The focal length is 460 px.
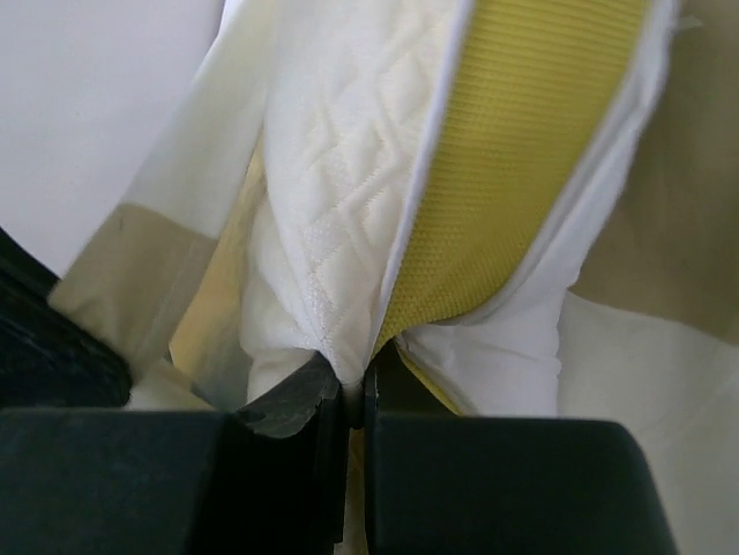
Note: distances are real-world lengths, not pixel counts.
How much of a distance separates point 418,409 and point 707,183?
21.9cm

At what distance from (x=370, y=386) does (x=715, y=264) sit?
209 mm

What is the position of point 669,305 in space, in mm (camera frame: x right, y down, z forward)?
(150, 15, 227)

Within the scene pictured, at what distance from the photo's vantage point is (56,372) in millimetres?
110

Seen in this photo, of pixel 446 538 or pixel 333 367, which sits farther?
pixel 333 367

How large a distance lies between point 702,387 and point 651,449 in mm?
40

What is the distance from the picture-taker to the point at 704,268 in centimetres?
21.8

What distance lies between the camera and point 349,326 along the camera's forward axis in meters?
0.112

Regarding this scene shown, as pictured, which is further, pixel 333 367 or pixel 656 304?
pixel 656 304

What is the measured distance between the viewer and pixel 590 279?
0.245 metres

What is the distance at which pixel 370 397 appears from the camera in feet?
0.282

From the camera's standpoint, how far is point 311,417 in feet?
0.237

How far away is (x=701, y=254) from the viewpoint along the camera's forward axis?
219 millimetres

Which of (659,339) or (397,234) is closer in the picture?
(397,234)

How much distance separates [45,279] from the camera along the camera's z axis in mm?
116

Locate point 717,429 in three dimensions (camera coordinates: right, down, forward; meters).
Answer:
(0.162, 0.072, 0.210)
